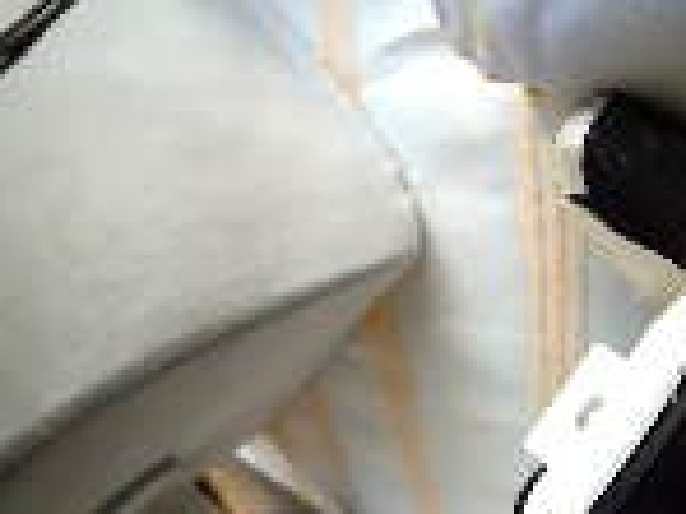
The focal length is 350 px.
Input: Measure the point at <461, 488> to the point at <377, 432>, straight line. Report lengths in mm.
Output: 48mm.
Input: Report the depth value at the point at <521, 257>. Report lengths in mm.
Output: 86mm.
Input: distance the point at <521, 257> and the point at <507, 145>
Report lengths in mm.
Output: 29mm.
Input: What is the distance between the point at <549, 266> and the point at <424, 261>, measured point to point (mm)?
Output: 40mm.
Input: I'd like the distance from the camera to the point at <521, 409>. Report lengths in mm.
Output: 93mm.
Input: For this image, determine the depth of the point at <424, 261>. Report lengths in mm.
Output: 111mm.
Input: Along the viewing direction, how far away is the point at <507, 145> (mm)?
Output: 84mm.
